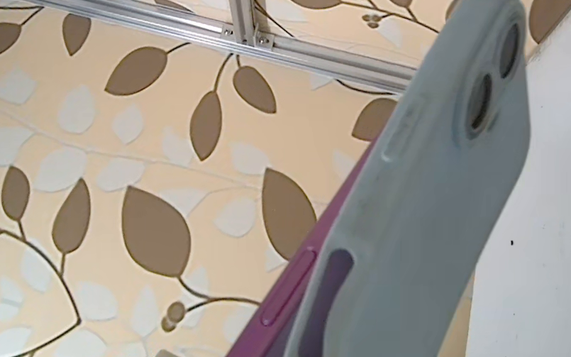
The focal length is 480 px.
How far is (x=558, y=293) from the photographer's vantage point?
16.64 inches

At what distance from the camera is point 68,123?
807mm

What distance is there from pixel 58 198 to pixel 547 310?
0.694 m

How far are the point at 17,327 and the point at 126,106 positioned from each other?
0.356 m

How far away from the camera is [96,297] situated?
724mm

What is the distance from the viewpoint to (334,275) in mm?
89

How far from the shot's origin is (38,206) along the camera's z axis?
2.512 feet

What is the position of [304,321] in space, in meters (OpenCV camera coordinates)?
(0.004, 0.024, 0.085)

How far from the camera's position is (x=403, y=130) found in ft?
0.342

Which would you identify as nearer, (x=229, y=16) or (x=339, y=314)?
(x=339, y=314)

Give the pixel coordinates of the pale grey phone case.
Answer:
[437, 218]

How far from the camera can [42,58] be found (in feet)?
2.765

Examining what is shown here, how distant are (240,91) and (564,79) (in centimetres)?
49.1

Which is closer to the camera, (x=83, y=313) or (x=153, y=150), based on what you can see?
(x=83, y=313)

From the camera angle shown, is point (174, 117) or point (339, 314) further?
point (174, 117)

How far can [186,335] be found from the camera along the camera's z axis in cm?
70.6

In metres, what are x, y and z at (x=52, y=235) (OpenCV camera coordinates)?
(-0.358, 0.082, 0.752)

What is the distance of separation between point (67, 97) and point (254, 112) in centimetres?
31.7
